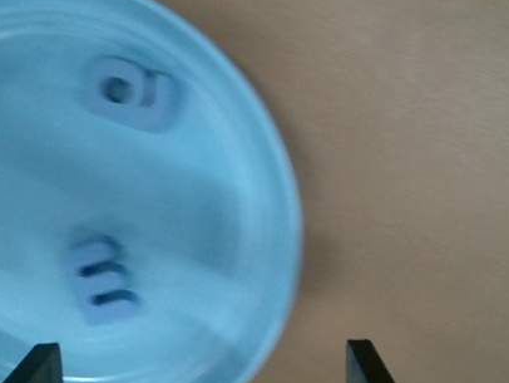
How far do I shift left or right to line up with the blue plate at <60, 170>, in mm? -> Left: 62 mm.
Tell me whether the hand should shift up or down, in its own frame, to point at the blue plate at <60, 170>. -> Up.
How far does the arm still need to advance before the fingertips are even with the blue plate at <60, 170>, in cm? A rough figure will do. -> Roughly 4 cm.
